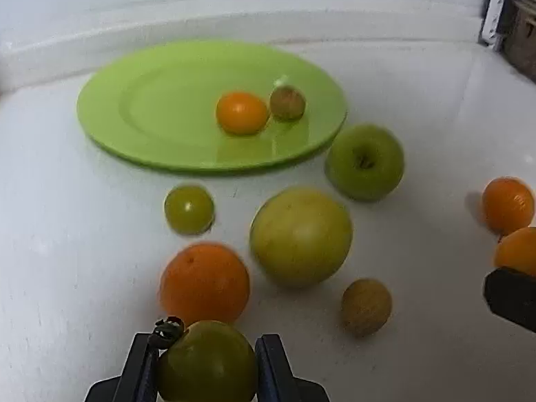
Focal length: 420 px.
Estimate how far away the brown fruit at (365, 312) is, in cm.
19.6
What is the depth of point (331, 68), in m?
0.41
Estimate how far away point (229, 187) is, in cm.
27.2
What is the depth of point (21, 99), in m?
0.37
